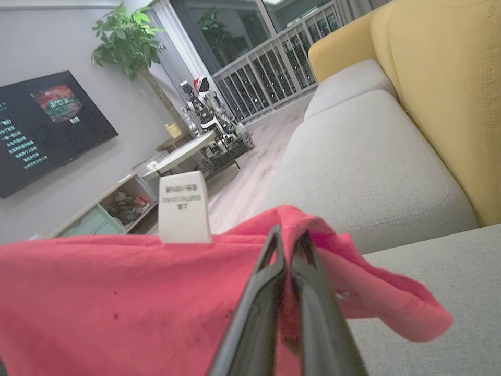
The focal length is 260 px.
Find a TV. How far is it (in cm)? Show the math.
Pixel: (30, 130)
Endpoints: (3, 86), (51, 172)
Apparent size = sqrt((51 - 3)**2 + (172 - 86)**2) = 98 px
Physical size ~ 77.8 cm
Distance = focal length * physical size / apparent size = 260 * 77.8 / 98 = 206.4 cm
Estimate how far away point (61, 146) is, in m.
2.266
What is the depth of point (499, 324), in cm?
26.6
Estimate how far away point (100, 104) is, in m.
2.778
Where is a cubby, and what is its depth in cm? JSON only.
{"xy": [126, 206], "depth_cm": 259.6}
